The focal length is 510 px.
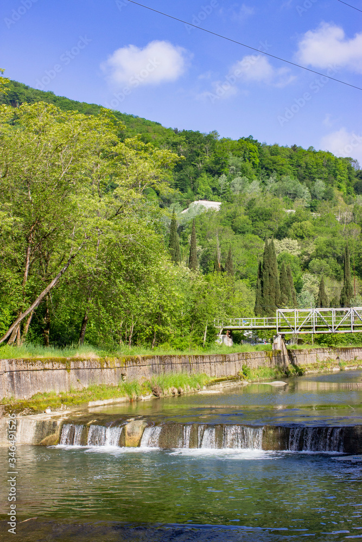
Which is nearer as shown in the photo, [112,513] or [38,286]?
[112,513]

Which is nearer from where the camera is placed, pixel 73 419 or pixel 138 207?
pixel 73 419

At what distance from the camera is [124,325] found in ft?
106

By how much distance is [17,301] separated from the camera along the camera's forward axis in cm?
2303

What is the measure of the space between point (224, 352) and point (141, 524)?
30932mm

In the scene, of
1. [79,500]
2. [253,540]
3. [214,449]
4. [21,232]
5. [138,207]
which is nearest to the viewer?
[253,540]

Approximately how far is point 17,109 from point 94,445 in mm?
16459

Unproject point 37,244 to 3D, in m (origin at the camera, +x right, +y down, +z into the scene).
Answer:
(-6.75, -1.27, 24.17)

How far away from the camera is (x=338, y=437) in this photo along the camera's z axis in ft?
53.1

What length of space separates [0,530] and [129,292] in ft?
58.7

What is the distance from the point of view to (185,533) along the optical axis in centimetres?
934

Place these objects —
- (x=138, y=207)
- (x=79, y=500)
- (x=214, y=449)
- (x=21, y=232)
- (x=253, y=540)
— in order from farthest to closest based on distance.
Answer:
(x=138, y=207), (x=21, y=232), (x=214, y=449), (x=79, y=500), (x=253, y=540)

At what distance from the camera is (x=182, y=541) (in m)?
8.97

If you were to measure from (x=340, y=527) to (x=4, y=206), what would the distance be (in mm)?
18586

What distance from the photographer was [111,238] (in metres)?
24.9

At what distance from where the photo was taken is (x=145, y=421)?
1822 cm

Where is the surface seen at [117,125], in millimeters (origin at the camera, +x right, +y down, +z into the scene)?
(-3959, -9085, 32000)

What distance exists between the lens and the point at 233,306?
50.5 metres

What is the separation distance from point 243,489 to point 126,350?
16.6 meters

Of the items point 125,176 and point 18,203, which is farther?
point 125,176

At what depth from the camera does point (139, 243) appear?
26.3 metres

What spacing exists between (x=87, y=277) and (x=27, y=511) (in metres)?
15.9

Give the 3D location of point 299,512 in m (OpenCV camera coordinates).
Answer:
(2.39, 4.89, 10.38)
